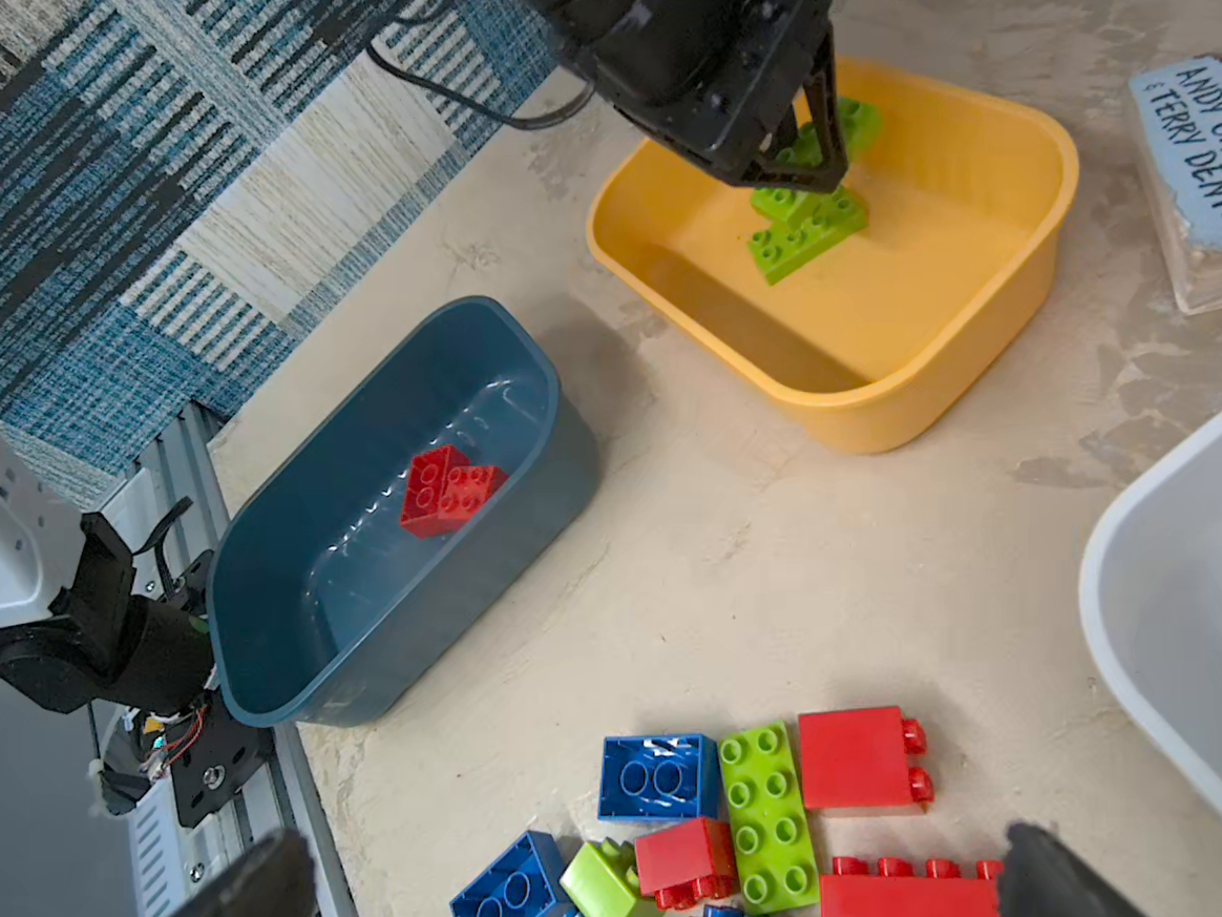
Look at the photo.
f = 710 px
Say the depth of the lime green brick at column 756, row 757. [cm]
about 30.2 cm
how wide would u say the red lego at column 861, row 744 is
[cm]
about 4.0 cm
Please compare the red lego at column 861, row 744 and the yellow bin at column 882, row 329 and say which is nearer to the camera.
the red lego
Measure how far the lime green brick at column 756, row 757 and the yellow bin at column 882, row 329 are from each other. [cm]
about 21.7 cm
